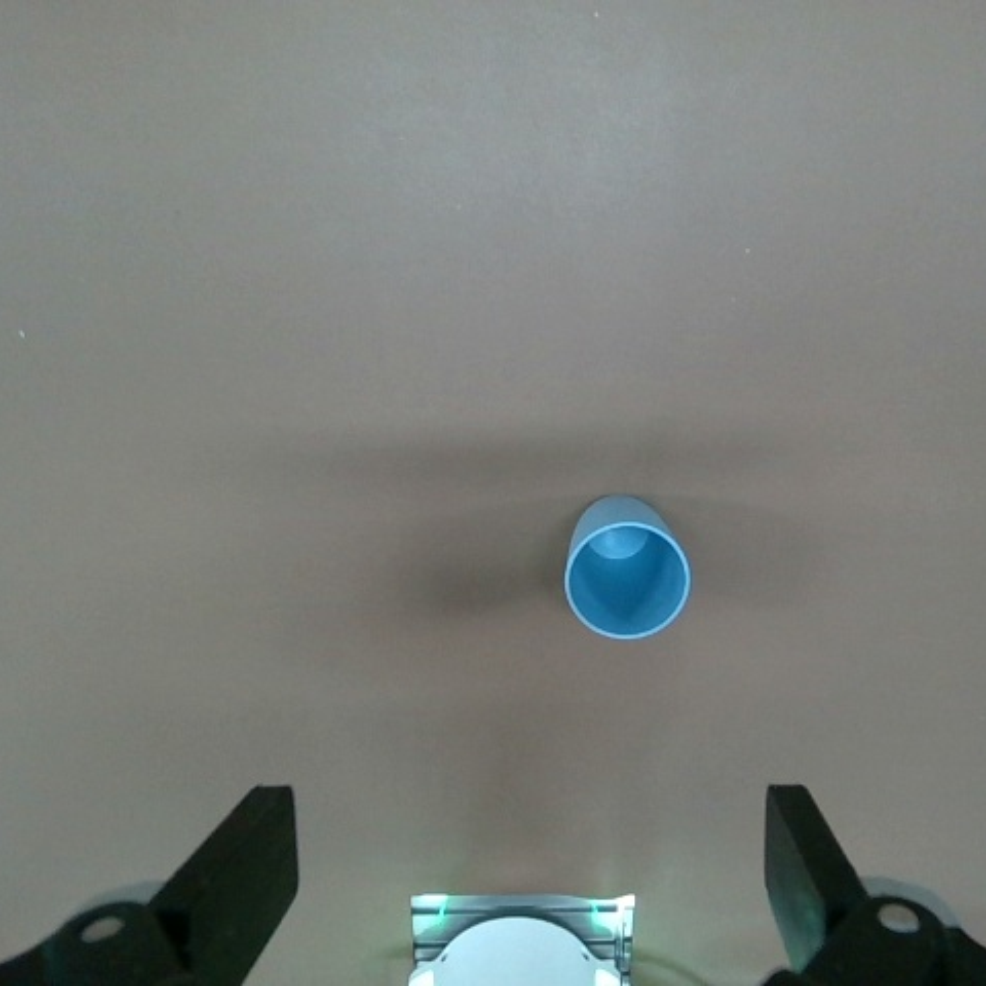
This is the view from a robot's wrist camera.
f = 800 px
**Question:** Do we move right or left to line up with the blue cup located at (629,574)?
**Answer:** Right.

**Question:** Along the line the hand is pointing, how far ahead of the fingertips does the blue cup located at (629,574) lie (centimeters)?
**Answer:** 41.6 cm.

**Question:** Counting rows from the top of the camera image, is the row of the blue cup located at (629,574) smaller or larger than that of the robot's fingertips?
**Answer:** Smaller.

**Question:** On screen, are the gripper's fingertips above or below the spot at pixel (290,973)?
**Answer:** Above.

